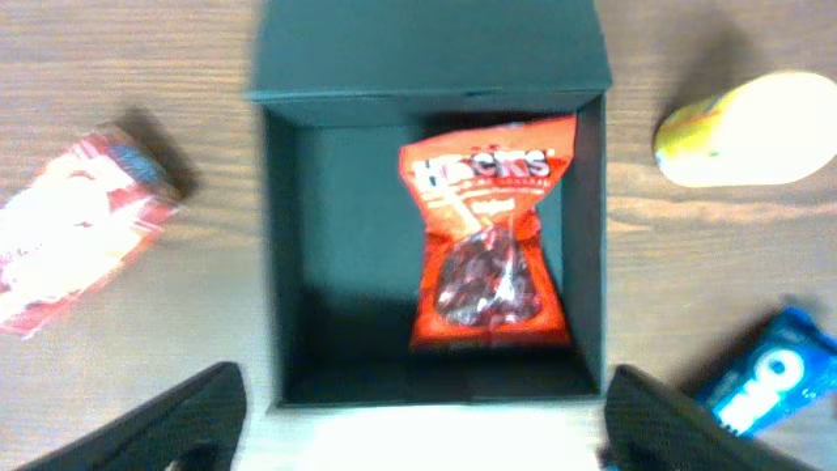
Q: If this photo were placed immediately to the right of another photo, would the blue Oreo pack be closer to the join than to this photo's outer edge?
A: no
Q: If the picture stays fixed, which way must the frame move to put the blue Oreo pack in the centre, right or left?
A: right
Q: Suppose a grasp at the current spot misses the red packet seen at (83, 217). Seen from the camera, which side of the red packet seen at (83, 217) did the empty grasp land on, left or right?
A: right
